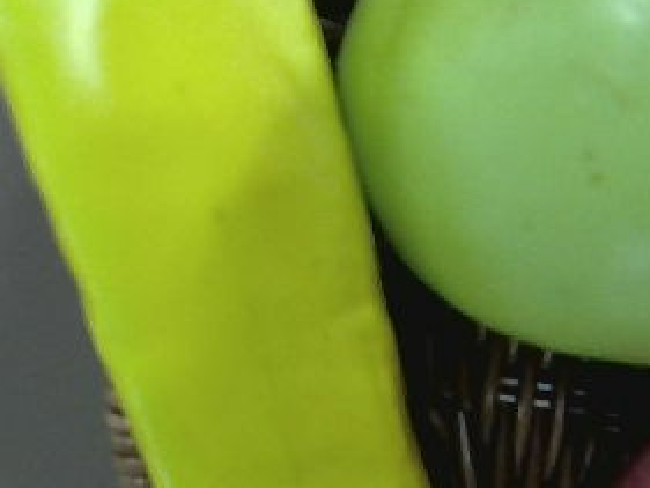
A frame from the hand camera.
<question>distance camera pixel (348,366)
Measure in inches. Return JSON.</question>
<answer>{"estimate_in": 4.6}</answer>
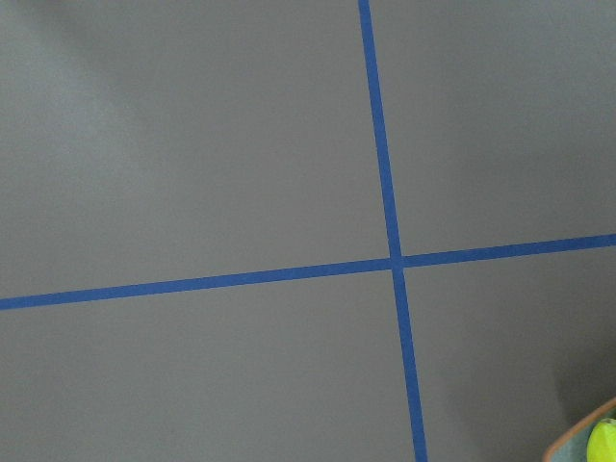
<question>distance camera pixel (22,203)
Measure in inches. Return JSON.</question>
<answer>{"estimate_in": 16.4}</answer>
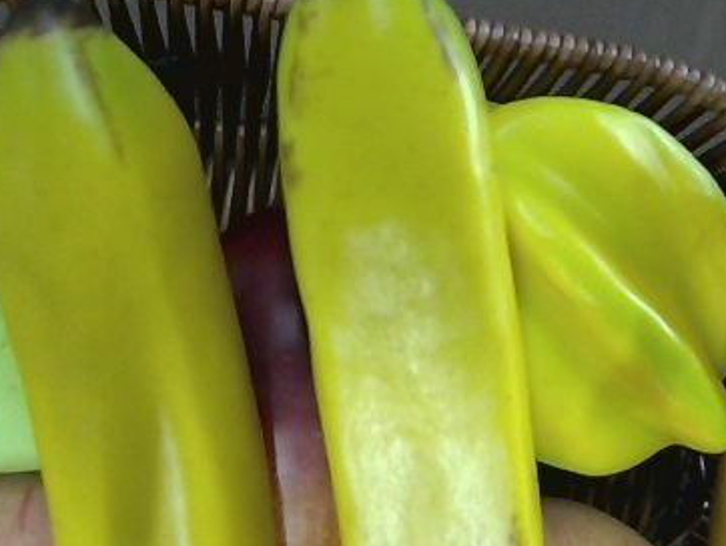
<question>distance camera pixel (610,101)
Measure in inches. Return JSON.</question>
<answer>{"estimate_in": 8.2}</answer>
